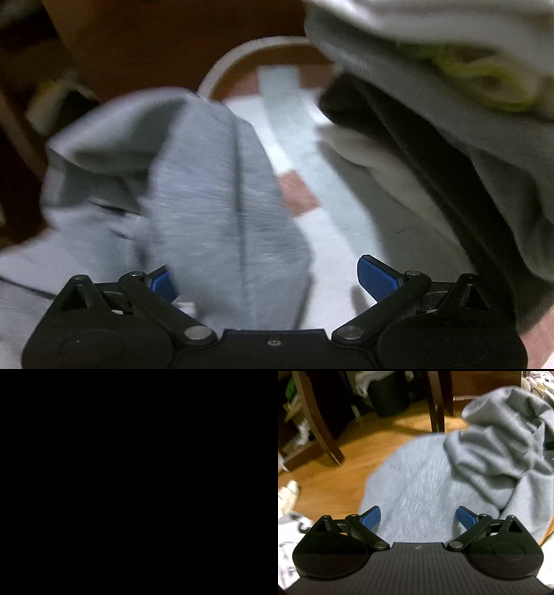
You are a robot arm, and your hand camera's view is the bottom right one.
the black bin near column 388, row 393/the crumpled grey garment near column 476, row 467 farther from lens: black bin
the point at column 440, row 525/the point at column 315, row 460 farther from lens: point at column 315, row 460
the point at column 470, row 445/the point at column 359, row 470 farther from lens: point at column 359, row 470
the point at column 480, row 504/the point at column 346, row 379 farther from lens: point at column 346, row 379
